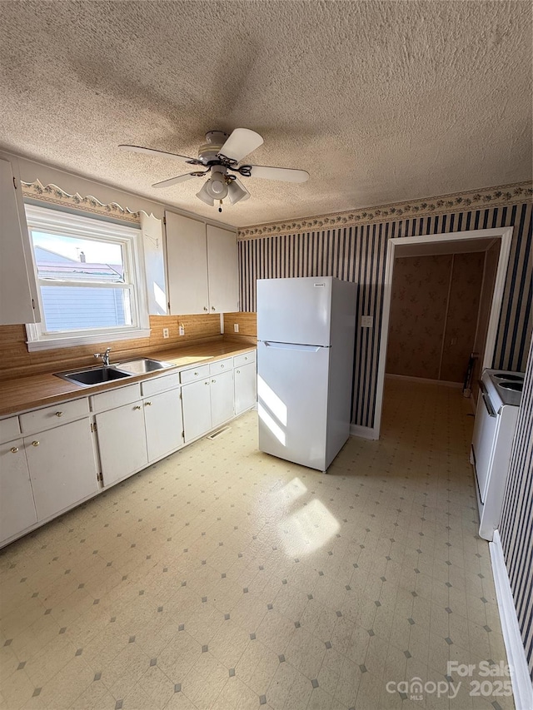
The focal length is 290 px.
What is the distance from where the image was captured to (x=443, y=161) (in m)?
1.92

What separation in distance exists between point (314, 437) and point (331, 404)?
1.08 feet

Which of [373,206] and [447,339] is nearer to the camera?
[373,206]

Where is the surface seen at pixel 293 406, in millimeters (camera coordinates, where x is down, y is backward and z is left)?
(468, -2607, -245)

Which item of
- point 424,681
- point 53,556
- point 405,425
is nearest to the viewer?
point 424,681

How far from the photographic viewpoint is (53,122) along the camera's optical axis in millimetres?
1509

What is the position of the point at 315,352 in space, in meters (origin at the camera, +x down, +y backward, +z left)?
(-0.02, -2.41, -0.41)

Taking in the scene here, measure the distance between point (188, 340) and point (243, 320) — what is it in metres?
0.83

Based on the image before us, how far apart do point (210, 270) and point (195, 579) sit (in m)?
2.88

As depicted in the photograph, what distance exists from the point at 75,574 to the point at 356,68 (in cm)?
284

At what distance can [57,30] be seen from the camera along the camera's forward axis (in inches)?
38.8

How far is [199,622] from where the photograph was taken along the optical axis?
4.61 ft

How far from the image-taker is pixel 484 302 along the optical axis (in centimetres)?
419

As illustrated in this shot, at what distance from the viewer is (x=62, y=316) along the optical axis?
248cm

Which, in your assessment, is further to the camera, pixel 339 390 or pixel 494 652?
pixel 339 390

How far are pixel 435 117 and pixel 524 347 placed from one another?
2.02 m

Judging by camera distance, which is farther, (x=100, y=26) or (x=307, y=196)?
(x=307, y=196)

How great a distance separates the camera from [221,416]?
3338 mm

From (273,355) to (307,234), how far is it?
1553 mm

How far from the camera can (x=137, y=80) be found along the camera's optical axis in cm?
121

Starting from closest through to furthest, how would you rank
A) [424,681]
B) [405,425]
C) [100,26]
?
[100,26] < [424,681] < [405,425]

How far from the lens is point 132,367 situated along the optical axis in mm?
2818

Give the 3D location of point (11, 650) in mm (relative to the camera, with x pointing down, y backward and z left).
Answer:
(1333, -1298, 1151)
